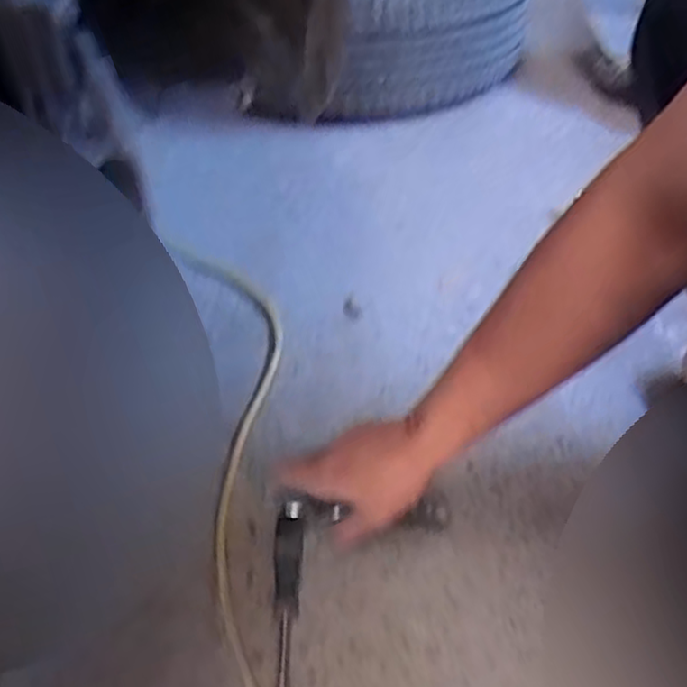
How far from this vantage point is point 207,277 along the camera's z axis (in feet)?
2.974

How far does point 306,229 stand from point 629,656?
691mm

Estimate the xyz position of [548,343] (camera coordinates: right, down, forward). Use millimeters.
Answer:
(128, 0, 448)

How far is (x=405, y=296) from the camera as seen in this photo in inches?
35.26

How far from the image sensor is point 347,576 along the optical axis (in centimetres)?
59.1

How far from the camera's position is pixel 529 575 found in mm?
589

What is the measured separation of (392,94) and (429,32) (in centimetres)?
10.8

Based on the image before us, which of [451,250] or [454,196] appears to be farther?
[454,196]

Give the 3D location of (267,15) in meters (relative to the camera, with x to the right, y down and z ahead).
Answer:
(-0.108, -0.464, 1.014)

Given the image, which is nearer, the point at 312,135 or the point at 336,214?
the point at 336,214

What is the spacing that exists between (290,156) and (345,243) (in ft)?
0.771

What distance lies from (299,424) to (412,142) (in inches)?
25.45

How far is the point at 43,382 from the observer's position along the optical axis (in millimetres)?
568

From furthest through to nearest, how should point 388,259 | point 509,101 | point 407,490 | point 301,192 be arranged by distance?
point 509,101 → point 301,192 → point 388,259 → point 407,490

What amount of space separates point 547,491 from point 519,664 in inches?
6.34

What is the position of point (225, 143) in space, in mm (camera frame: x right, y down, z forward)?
(-191, -324, 1157)

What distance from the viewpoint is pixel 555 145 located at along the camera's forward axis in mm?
1227

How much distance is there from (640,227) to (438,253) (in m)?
0.612

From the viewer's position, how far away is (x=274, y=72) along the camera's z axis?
1111mm

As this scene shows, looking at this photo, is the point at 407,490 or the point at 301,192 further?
the point at 301,192

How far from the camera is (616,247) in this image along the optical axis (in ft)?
1.315

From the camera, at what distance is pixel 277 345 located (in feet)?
2.648

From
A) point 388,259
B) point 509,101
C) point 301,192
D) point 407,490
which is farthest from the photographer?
point 509,101
